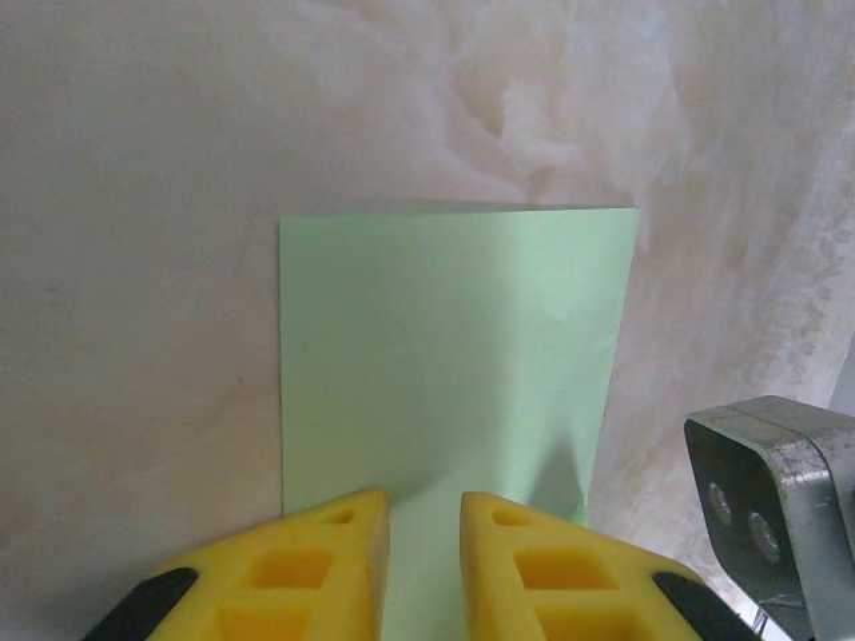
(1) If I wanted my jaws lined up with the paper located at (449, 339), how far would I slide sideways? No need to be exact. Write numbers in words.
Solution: Five millimetres to the right.
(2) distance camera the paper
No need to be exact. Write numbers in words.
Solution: Ninety-five millimetres.
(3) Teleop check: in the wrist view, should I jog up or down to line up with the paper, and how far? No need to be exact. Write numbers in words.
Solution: Twenty-eight millimetres up.
